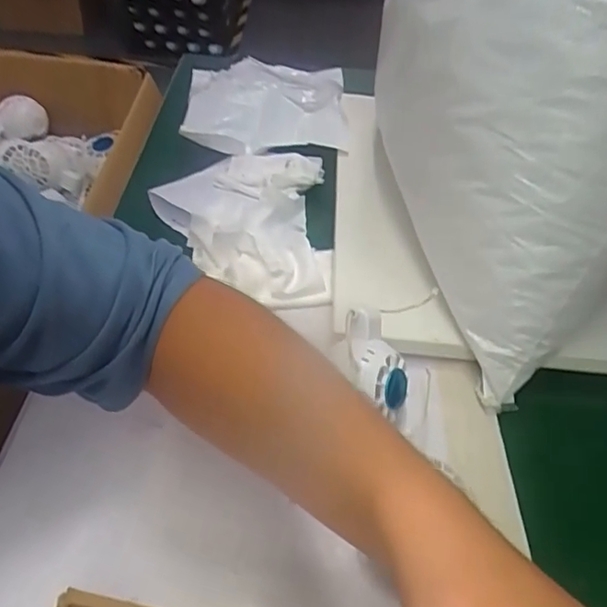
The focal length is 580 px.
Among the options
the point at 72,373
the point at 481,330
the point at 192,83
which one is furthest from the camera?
the point at 192,83

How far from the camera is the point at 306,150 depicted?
1.985 feet

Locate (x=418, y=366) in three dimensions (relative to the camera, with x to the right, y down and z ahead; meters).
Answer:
(0.088, 0.049, 0.449)

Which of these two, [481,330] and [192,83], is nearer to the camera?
[481,330]

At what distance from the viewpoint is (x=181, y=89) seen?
0.796 m

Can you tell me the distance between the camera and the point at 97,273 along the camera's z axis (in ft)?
0.981

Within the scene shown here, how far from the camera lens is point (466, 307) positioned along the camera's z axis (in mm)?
424

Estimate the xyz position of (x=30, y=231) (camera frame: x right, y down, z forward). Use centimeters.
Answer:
(-13.0, -3.4, 27.6)

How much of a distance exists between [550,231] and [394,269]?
176mm

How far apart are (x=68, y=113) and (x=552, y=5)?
0.649 m

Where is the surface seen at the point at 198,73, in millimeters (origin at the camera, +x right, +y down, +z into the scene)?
(-136, -298, 753)

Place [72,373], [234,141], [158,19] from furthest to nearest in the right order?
[158,19] > [234,141] > [72,373]

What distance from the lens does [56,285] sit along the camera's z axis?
0.282 m

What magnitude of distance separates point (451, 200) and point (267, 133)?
0.862 ft

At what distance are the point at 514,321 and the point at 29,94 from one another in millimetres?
715

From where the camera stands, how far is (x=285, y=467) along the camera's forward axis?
0.905 feet

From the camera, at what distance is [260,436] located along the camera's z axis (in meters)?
0.289

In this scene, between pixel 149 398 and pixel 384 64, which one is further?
pixel 384 64

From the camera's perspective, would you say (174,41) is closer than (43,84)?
No

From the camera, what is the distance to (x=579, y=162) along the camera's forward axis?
14.23 inches

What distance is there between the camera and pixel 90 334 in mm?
298

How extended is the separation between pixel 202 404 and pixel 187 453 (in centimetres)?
9.5

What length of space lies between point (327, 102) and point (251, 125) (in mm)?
97
